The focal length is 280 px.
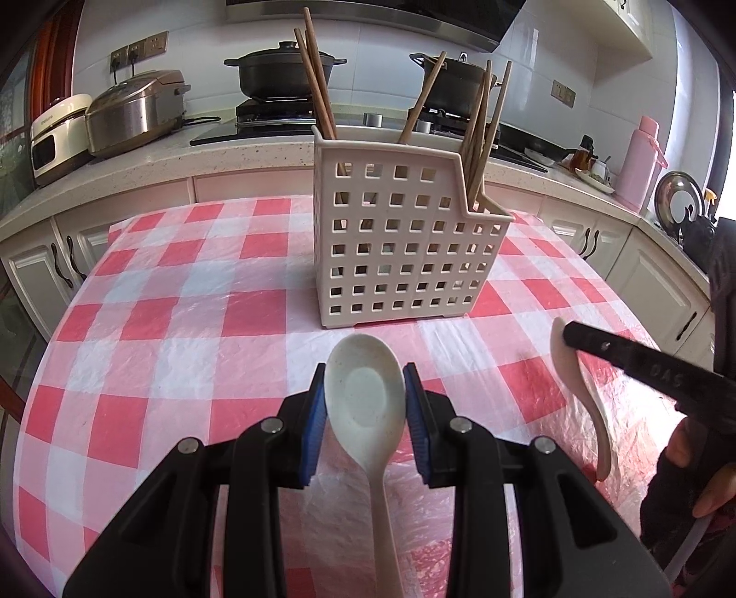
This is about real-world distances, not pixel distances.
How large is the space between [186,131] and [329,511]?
34.65 inches

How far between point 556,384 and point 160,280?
1.375 feet

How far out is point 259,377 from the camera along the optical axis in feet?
0.630

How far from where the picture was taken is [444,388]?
203mm

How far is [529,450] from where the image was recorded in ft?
0.204

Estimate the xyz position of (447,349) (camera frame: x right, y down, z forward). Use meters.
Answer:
(0.068, 0.039, 0.232)

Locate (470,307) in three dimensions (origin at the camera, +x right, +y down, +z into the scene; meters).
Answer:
(0.098, 0.005, 0.257)

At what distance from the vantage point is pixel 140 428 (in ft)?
0.460

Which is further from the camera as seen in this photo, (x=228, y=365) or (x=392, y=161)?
(x=228, y=365)

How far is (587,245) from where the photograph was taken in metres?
0.708

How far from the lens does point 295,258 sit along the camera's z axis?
0.307 meters

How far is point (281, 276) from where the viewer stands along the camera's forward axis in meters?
0.281

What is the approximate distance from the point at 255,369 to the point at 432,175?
0.181 m

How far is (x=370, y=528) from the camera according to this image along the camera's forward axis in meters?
0.124

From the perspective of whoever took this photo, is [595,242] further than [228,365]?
Yes

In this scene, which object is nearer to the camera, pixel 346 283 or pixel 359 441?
pixel 359 441

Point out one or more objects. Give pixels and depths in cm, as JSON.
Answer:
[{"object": "perforated white caddy", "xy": [405, 249], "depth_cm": 19.4}, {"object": "red-checked tablecloth", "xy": [193, 322], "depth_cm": 22.1}, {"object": "white spoon", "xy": [364, 391], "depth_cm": 11.1}]

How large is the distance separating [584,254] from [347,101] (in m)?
0.964
